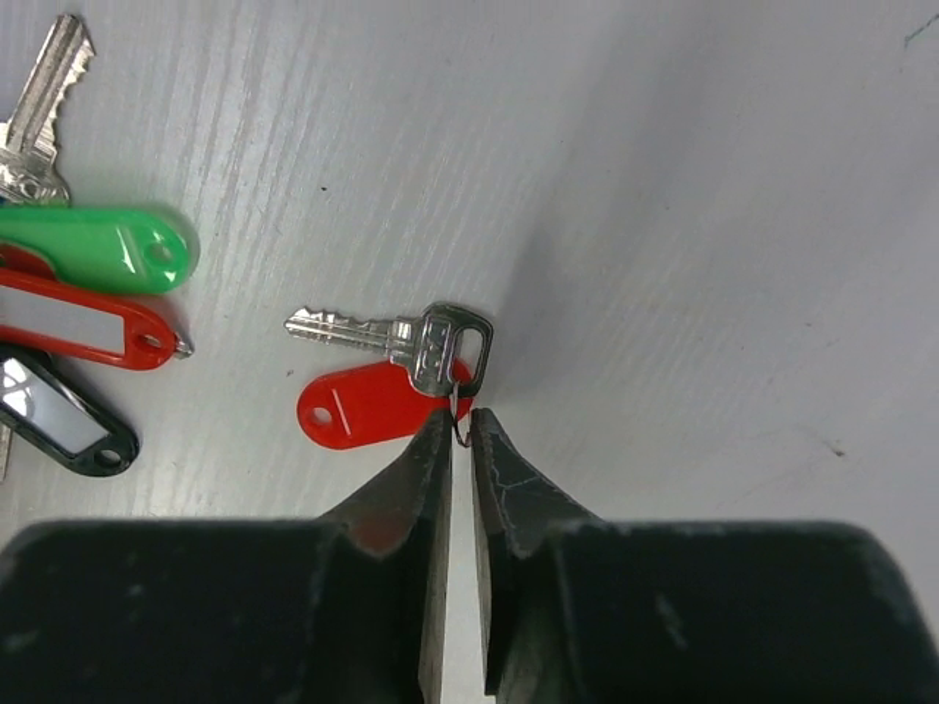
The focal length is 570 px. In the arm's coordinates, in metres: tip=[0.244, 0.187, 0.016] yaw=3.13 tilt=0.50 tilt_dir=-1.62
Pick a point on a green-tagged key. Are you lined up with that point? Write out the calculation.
Green-tagged key: pixel (128, 253)
Going straight down, the gripper lands at: (462, 405)
Offset right in the picture: about -0.080 m
Offset up in the picture: about 0.044 m
Picture right, in the arm's axes = (cos(yaw), sin(yaw)) = (cos(3.13), sin(3.13)) = (-1.000, 0.012)
Picture up, in the arm's axes = (-sin(yaw), cos(yaw)) = (-0.012, -1.000)
Move = offset right * picture right + offset up * picture up = -0.080 * (-1.000, 0.012) + 0.044 * (-0.012, -1.000) = (0.079, -0.045) m
Goal = tip + move = (0.244, 0.187) + (0.079, -0.045) = (0.323, 0.142) m
Distance to move = sqrt(0.079^2 + (-0.045)^2) = 0.091 m
Lined up (within 0.02 m)? 0.091 >= 0.02, so no
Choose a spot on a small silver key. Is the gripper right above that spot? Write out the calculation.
Small silver key: pixel (421, 345)
Going straight down, the gripper lands at: (462, 405)
Offset right in the picture: about -0.011 m
Offset up in the picture: about 0.018 m
Picture right, in the arm's axes = (cos(yaw), sin(yaw)) = (cos(3.13), sin(3.13)) = (-1.000, 0.012)
Picture up, in the arm's axes = (-sin(yaw), cos(yaw)) = (-0.012, -1.000)
Move = offset right * picture right + offset up * picture up = -0.011 * (-1.000, 0.012) + 0.018 * (-0.012, -1.000) = (0.011, -0.018) m
Goal = tip + move = (0.244, 0.187) + (0.011, -0.018) = (0.255, 0.169) m
Distance to move = sqrt(0.011^2 + (-0.018)^2) = 0.021 m
Lined up (within 0.02 m)? 0.021 >= 0.02, so no
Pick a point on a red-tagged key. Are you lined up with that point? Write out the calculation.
Red-tagged key: pixel (370, 404)
Going straight down, the gripper lands at: (462, 405)
Offset right in the picture: about -0.025 m
Offset up in the picture: about 0.001 m
Picture right, in the arm's axes = (cos(yaw), sin(yaw)) = (cos(3.13), sin(3.13)) = (-1.000, 0.012)
Picture up, in the arm's axes = (-sin(yaw), cos(yaw)) = (-0.012, -1.000)
Move = offset right * picture right + offset up * picture up = -0.025 * (-1.000, 0.012) + 0.001 * (-0.012, -1.000) = (0.025, -0.001) m
Goal = tip + move = (0.244, 0.187) + (0.025, -0.001) = (0.269, 0.186) m
Distance to move = sqrt(0.025^2 + (-0.001)^2) = 0.025 m
Lined up (within 0.02 m)? 0.025 >= 0.02, so no
